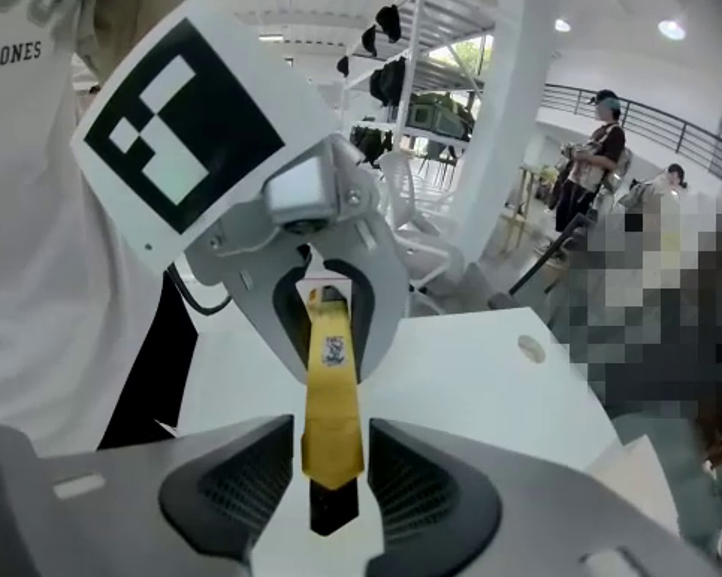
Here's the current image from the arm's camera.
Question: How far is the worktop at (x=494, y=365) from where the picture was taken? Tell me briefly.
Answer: Estimated at 29.8cm.

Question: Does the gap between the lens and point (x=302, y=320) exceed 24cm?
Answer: no

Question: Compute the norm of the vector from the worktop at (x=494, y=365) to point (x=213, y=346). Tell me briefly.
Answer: Estimated: 39.2cm.

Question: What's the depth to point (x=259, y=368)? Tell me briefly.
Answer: I'd estimate 23.8cm.

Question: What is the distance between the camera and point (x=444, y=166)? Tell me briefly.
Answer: 368.1cm, roughly.

